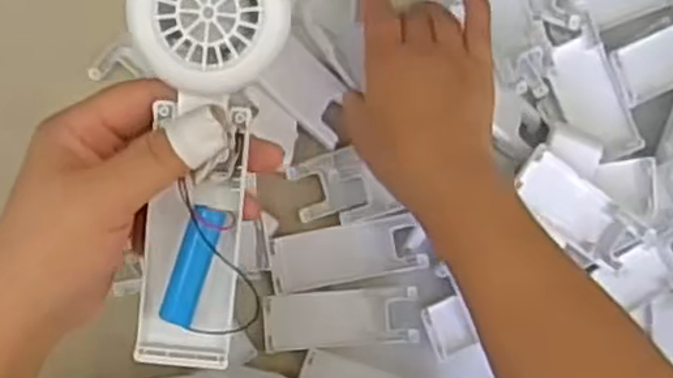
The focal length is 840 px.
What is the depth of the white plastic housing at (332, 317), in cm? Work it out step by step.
Opposite edges: (263, 325), (421, 314)
Real size ≈ 11.0 cm
Apparent size = √((421 − 263)² + (325 − 314)²) = 158 px
Distance from the camera = focal length × real size ÷ apparent size = 840 × 11.0 ÷ 158 = 58.5 cm
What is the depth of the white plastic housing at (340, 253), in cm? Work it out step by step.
Opposite edges: (269, 269), (427, 243)
Real size ≈ 11.0 cm
Apparent size = √((427 − 269)² + (269 − 243)²) = 160 px
Distance from the camera = focal length × real size ÷ apparent size = 840 × 11.0 ÷ 160 = 57.8 cm
